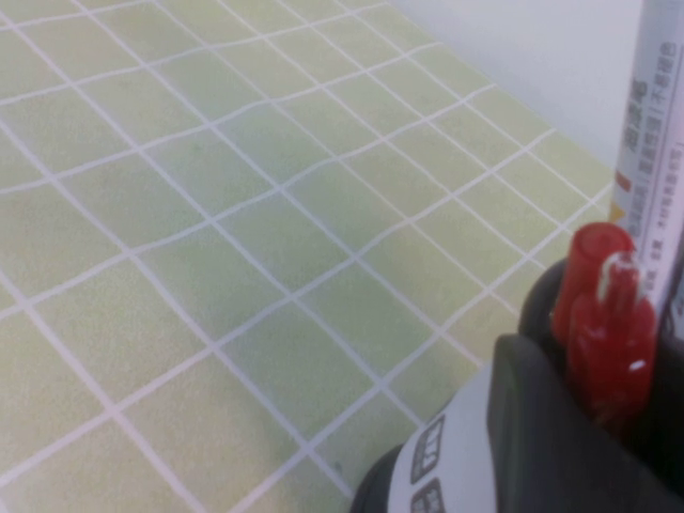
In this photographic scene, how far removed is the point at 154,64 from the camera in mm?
314

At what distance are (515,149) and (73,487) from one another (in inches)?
11.23

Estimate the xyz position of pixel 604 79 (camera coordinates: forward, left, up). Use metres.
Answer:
(0.386, -0.160, 0.109)

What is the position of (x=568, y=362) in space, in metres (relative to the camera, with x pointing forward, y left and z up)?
(0.099, -0.036, -0.015)

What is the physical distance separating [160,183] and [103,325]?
0.240ft

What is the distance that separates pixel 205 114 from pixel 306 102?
0.06 metres

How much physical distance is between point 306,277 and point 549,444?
0.18m

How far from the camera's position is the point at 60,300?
21.8 cm

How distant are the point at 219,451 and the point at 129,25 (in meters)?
0.23

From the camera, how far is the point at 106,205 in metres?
0.25

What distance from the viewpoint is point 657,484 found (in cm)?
6.7

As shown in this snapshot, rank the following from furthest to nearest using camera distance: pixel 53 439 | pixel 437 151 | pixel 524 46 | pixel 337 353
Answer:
pixel 524 46 → pixel 437 151 → pixel 337 353 → pixel 53 439

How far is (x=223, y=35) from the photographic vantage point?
0.35 m

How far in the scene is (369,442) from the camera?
0.22 m

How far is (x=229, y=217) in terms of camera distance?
0.869ft

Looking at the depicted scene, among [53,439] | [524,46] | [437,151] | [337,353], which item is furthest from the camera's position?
[524,46]

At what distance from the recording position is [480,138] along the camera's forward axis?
36.3cm

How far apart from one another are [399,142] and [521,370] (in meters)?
0.25

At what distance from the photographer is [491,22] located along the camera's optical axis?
41.9 centimetres

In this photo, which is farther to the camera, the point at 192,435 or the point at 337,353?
the point at 337,353

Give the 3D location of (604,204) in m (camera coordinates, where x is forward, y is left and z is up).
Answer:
(0.356, -0.148, 0.032)

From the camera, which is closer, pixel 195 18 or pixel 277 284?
pixel 277 284

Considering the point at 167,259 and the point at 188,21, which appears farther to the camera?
the point at 188,21
